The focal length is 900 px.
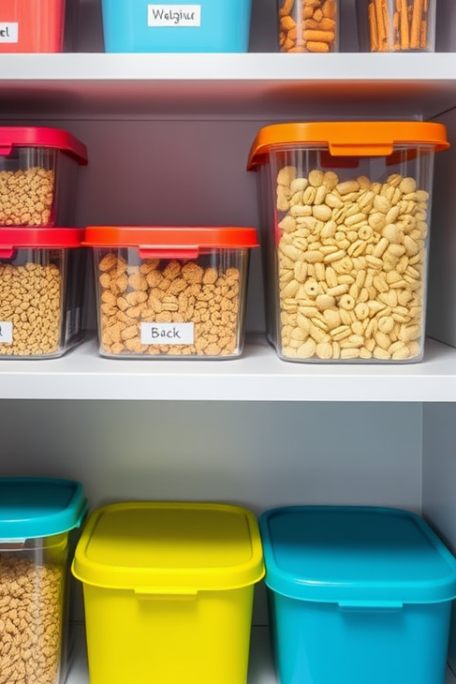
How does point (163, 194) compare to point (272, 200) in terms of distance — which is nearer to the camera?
point (272, 200)

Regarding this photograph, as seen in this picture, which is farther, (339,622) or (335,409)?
(335,409)

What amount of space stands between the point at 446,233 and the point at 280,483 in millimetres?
486

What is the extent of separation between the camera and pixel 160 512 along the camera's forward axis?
4.71 ft

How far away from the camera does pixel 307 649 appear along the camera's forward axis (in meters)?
1.18

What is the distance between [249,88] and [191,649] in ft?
2.40

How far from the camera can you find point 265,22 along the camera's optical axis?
57.7 inches

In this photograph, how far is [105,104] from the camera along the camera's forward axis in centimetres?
134

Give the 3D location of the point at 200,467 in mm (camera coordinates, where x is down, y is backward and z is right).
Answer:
(206, -1499, -46)

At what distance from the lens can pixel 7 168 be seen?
118 centimetres

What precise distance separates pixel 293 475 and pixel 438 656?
0.40 meters

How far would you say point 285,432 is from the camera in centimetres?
150

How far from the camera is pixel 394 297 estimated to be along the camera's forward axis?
114 cm

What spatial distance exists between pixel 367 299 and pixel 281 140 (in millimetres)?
226

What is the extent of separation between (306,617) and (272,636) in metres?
0.22

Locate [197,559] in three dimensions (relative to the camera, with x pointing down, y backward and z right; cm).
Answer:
(29, -122, -4)

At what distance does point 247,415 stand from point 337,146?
21.0 inches

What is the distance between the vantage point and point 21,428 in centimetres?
149

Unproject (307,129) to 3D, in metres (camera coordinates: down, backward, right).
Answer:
(-0.26, -1.11, 0.10)

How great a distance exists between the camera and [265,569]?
122 centimetres

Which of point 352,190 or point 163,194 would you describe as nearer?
point 352,190
